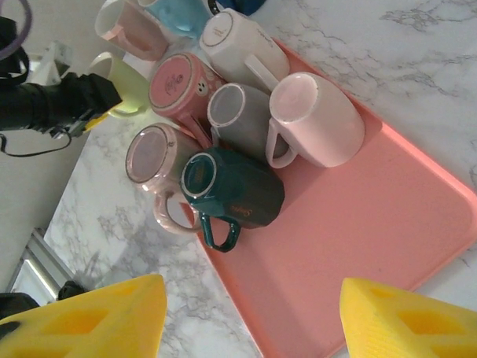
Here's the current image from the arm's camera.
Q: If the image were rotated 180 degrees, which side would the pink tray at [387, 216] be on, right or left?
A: left
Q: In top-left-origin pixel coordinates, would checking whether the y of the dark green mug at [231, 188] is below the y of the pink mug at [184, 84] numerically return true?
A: no
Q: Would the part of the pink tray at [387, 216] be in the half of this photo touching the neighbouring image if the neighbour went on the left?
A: no
